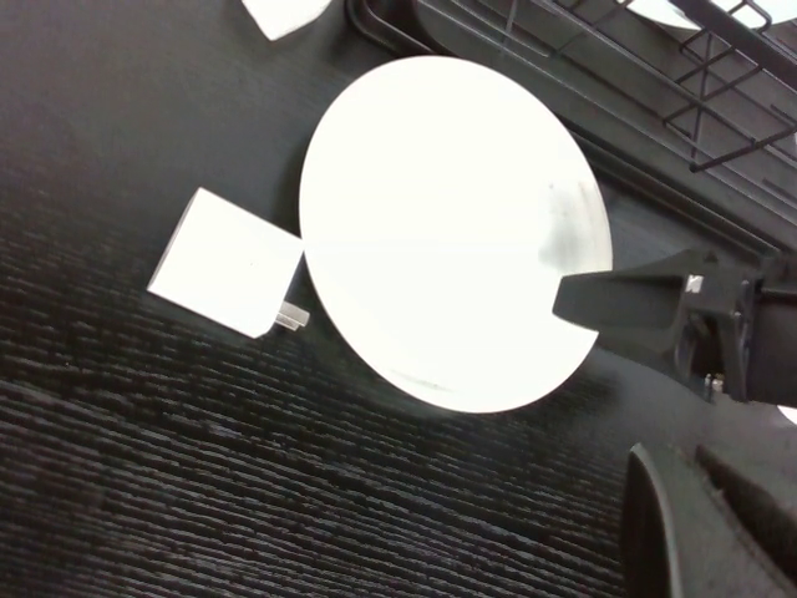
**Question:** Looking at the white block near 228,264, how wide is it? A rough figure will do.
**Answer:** 0.05 metres

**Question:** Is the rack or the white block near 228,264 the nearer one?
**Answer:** the white block

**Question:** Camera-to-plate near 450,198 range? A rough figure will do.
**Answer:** 0.42 metres

